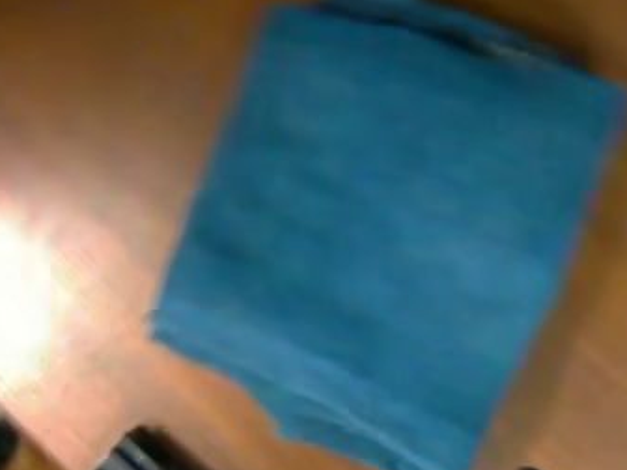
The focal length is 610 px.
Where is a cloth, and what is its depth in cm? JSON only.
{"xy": [389, 215], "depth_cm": 31.0}
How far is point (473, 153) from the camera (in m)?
0.296
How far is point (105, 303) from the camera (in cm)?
39.3
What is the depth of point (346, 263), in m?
0.317
